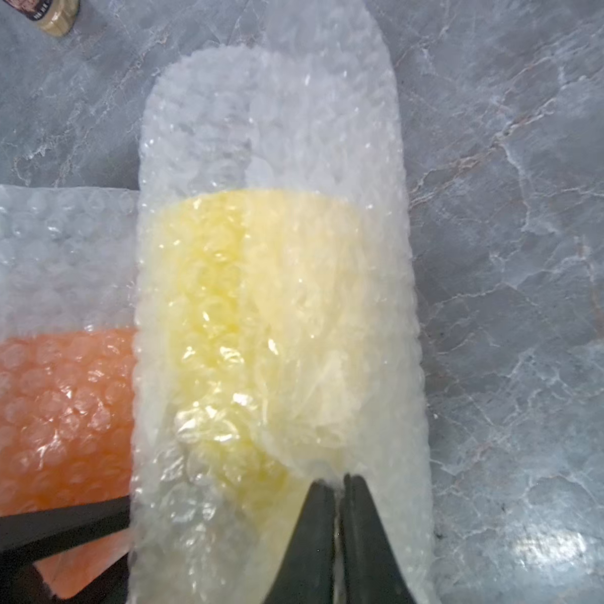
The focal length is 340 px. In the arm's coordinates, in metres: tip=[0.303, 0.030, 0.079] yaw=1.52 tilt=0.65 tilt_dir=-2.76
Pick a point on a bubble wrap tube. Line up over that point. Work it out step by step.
Bubble wrap tube: pixel (33, 252)
Spot straight below the gripper: (386, 433)
Offset right in the image ~ -0.131 m
Offset up in the image ~ 0.072 m
Image right, in the arm's axes = (cos(yaw), sin(yaw)) = (cos(1.52), sin(1.52)) = (0.051, 0.999)
Image up, in the arm's axes = (-sin(yaw), cos(yaw)) = (-0.999, 0.051)
Move = offset right * image right + offset up * image up = -0.131 * (0.051, 0.999) + 0.072 * (-0.999, 0.051) = (-0.079, -0.127) m
Goal = tip + move = (0.303, 0.030) + (-0.079, -0.127) = (0.224, -0.097) m
Distance to move = sqrt((-0.079)**2 + (-0.127)**2) = 0.150 m
Lined up before the move (within 0.02 m)? 0.150 >= 0.02, so no
